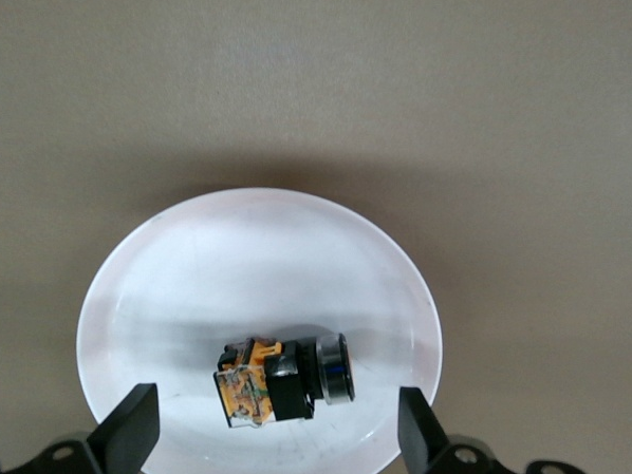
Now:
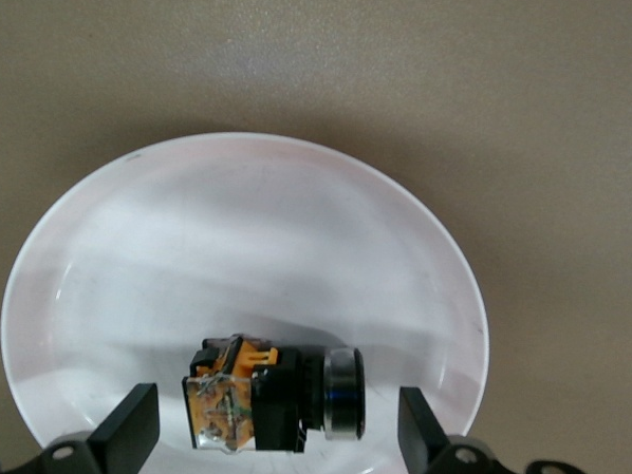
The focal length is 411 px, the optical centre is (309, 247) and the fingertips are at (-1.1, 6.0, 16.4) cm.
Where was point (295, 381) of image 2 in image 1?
[297, 364]
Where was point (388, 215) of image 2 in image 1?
[346, 231]
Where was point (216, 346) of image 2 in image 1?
[235, 348]
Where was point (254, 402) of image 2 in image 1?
[268, 384]
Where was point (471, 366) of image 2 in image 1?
[431, 337]
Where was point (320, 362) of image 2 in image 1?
[314, 347]
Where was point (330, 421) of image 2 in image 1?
[327, 390]
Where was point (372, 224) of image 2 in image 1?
[336, 238]
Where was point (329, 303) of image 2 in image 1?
[315, 303]
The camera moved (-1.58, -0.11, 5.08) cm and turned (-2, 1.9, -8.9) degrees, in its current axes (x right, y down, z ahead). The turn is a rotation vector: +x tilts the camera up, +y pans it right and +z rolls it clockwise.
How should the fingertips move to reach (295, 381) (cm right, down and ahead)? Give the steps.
Same point in image 1: (297, 364)
Lens distortion: small
Corrected for the turn = (297, 364) rotated by (2, -1.9, 8.9) degrees = (267, 345)
Parallax in y = 345 - 381 = -36 px
Pixels from centre = 345 - 247 = 98 px
Depth = (focal length * move down - pixels from centre * move ahead) / parallax = (411 * (-0.11) - 98 * 5.08) / (-36) = (-45.21 - 497.84) / (-36) = -543.05 / (-36) = 15.1 cm
Right of the camera = (x - centre x) * depth / focal length = (295 - 309) * 15.1 / 411 = -0.5 cm
Down from the camera = (y - centre y) * depth / focal length = (381 - 247) * 15.1 / 411 = 4.9 cm
Offset = (right, down, depth) - fingertips = (-0.5, 4.9, 15.1) - (-1.1, 6.0, 16.4) = (0.6, -1.1, -1.3) cm
Would closing now pinch that exact spot? maybe
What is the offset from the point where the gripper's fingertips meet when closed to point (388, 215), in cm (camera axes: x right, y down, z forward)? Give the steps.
Same point in image 1: (346, 231)
Lens distortion: small
Corrected for the turn = (346, 231) rotated by (2, -1.9, 8.9) degrees = (336, 222)
Parallax in x = 336 - 388 = -52 px
Pixels from centre = 336 - 309 = 27 px
Depth = (focal length * move right - pixels from centre * move ahead) / parallax = (411 * (-1.58) - 27 * 5.08) / (-52) = (-649.38 - 137.16) / (-52) = -786.54 / (-52) = 15.1 cm
Right of the camera = (x - centre x) * depth / focal length = (388 - 309) * 15.1 / 411 = 2.9 cm
Down from the camera = (y - centre y) * depth / focal length = (215 - 247) * 15.1 / 411 = -1.2 cm
Offset = (right, down, depth) - fingertips = (2.9, -1.2, 15.1) - (-1.1, 6.0, 16.4) = (4.0, -7.2, -1.3) cm
Would closing now pinch that exact spot? no
